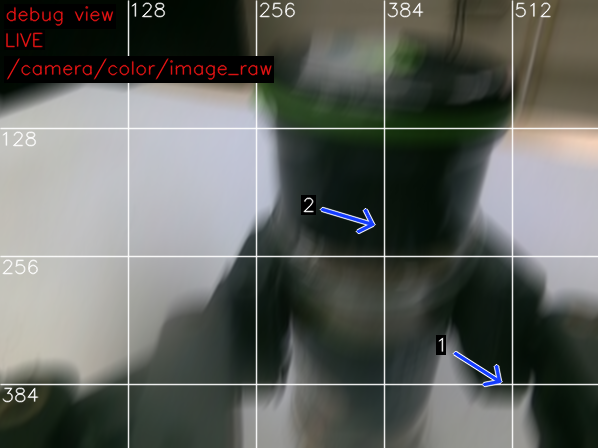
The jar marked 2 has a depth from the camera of 57 mm.
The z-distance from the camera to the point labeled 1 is 71 mm.
